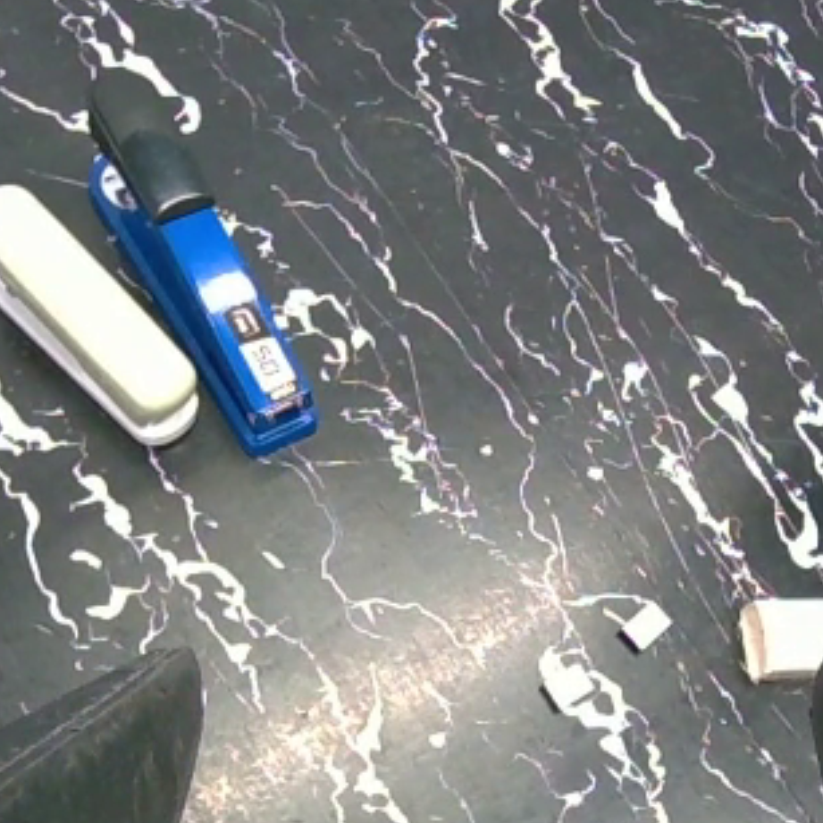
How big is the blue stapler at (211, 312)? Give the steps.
Real size ~ 15.5 cm
Edge pixels: (95, 88), (281, 447)
Apparent size = sqrt((281 - 95)**2 + (447 - 88)**2) = 404 px
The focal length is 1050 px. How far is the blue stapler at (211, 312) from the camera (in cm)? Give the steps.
Depth = focal length * real size / apparent size = 1050 * 15.5 / 404 = 40.3 cm
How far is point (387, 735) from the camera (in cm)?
40.1
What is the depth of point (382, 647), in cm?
41.3
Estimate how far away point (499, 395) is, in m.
0.463
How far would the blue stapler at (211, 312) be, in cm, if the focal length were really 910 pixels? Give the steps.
Depth = focal length * real size / apparent size = 910 * 15.5 / 404 = 34.9 cm
